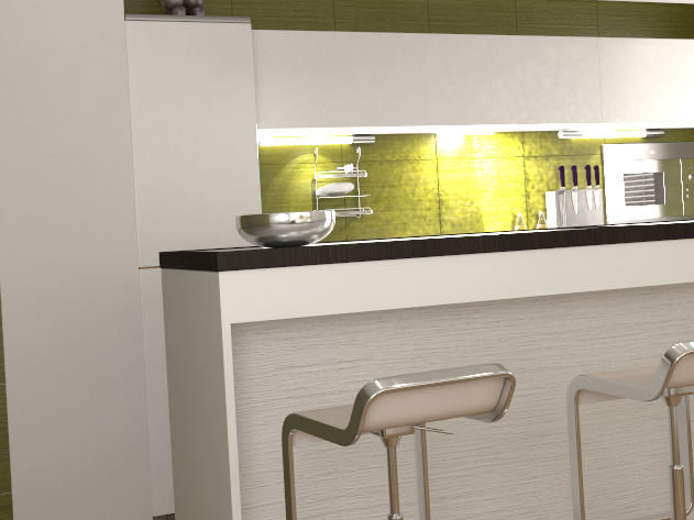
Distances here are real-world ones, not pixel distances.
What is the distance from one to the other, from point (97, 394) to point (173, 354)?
2.73 ft

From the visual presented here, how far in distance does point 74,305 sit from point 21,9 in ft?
3.81

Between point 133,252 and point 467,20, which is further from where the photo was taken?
point 467,20

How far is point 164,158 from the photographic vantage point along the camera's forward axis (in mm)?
3900

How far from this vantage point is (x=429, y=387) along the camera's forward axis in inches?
84.8

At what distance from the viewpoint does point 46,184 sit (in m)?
3.71

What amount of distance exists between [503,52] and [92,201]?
2130mm

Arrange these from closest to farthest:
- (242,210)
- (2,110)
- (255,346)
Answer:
(255,346), (2,110), (242,210)

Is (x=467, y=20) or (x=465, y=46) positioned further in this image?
(x=467, y=20)

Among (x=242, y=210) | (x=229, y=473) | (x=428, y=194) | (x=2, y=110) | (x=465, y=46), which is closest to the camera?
(x=229, y=473)

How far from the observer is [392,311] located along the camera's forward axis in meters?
3.05

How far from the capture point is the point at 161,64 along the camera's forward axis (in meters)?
3.89

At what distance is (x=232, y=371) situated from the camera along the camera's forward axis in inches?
103

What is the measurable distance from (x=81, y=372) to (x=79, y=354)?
0.07 m

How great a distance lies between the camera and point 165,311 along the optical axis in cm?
317

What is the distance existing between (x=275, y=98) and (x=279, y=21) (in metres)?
0.56

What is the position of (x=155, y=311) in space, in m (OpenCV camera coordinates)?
(-0.77, 0.21, 3.89)

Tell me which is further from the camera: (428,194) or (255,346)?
(428,194)

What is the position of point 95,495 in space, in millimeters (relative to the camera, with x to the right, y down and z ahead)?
(-987, 923, 3794)

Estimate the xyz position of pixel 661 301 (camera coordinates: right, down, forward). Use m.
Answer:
(1.09, 0.14, 3.48)

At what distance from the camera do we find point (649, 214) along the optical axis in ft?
18.0

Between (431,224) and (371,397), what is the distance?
9.69 ft

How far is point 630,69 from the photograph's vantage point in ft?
16.5
